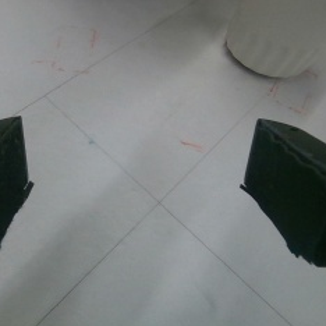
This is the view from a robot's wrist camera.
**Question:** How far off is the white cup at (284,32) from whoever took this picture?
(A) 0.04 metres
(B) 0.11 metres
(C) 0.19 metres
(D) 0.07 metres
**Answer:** C

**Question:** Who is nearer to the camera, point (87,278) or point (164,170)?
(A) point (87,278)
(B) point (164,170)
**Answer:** A

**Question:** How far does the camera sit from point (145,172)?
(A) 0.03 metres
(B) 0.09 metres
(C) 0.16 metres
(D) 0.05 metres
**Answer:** C

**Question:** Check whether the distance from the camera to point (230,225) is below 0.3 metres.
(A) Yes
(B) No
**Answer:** A

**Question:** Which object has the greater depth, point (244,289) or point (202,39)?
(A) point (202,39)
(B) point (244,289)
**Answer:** A

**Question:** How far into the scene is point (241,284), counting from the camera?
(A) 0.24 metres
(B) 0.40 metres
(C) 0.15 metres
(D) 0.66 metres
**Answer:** C

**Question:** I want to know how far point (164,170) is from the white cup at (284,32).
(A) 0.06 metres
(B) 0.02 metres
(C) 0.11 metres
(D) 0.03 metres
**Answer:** C

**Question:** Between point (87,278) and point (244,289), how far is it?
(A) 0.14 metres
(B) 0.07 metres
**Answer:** B

